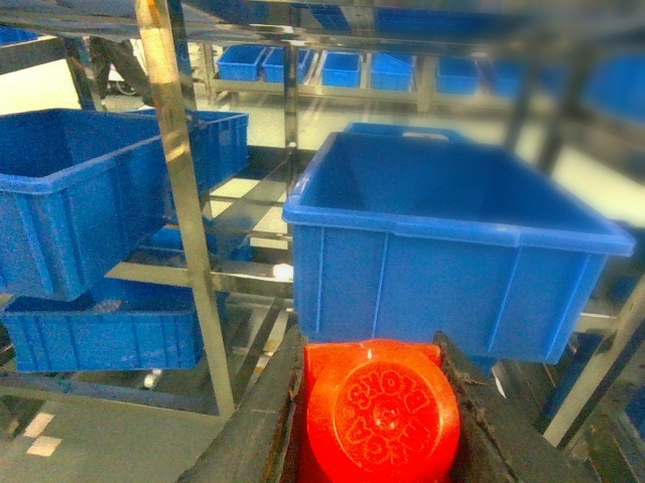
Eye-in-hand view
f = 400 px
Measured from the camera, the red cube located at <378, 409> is 7.3 centimeters away.
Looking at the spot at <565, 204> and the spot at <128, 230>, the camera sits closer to the spot at <565, 204>.
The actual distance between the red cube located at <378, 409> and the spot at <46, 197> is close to 53.4 centimeters.
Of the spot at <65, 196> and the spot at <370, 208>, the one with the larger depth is the spot at <370, 208>.
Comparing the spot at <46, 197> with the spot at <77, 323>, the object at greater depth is the spot at <77, 323>.
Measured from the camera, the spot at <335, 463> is 6.9 centimeters away.
